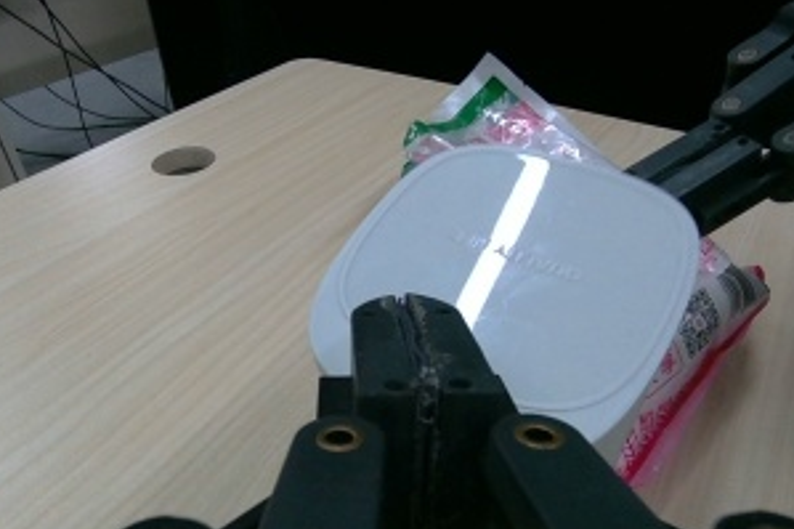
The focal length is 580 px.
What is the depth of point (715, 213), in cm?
16.0
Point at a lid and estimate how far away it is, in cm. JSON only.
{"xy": [537, 240], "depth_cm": 13.4}
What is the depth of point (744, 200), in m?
0.16
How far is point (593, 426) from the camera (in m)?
0.10
